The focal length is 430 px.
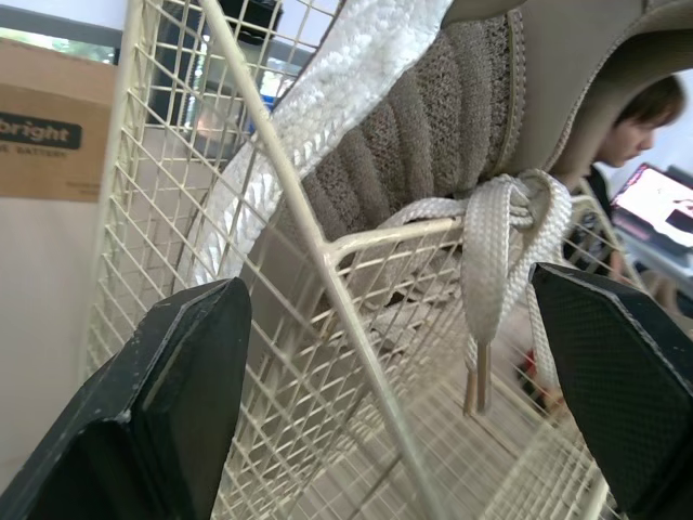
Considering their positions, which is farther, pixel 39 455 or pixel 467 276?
pixel 467 276

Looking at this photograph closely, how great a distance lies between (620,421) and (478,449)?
267 mm

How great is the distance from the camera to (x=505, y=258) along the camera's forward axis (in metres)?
0.119

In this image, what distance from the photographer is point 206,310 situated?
7.2 centimetres

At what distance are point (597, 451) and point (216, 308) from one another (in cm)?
7.1

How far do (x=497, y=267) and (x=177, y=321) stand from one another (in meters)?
0.085

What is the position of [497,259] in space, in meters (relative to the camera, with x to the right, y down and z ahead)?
(0.040, 0.000, 0.119)

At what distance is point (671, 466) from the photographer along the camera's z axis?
58 millimetres

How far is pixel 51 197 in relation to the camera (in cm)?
33.7

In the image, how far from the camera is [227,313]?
8.1 cm

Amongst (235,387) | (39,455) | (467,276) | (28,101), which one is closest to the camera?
(39,455)

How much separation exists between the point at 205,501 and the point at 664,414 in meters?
0.069

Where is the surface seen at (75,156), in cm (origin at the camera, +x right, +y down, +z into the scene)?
(-21.3, -7.9, 32.9)

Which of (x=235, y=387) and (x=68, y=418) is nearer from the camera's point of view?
(x=68, y=418)

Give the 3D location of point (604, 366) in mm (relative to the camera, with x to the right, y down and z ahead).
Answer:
(43, 18, 72)

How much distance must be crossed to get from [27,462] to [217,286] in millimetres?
38

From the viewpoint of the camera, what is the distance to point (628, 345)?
2.61 inches

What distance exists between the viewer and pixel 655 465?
6.1 cm

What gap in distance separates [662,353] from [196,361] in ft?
0.224

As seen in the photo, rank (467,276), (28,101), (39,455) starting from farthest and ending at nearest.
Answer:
(28,101) → (467,276) → (39,455)

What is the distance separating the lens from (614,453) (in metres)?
0.070

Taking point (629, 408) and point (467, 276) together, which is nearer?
point (629, 408)

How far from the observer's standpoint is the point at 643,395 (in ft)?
0.206
